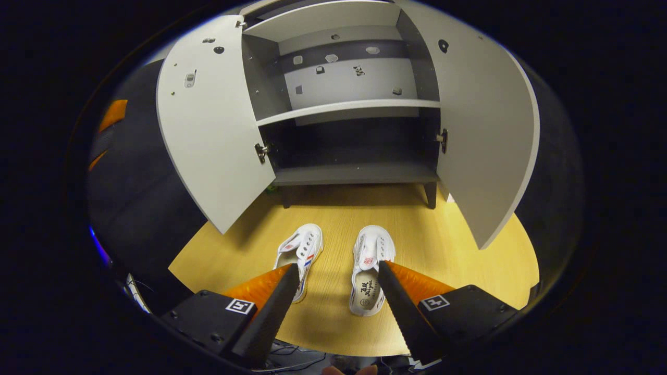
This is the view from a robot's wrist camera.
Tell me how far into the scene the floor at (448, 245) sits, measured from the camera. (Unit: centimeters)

around 32.6 centimeters

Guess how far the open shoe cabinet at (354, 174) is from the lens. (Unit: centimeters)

around 43.9 centimeters

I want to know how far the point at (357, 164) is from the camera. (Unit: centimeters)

around 48.2 centimeters

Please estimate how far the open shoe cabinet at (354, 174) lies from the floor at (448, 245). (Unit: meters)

around 0.326 meters

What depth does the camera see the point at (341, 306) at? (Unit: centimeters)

around 26.9 centimeters

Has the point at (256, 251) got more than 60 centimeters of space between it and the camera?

nope

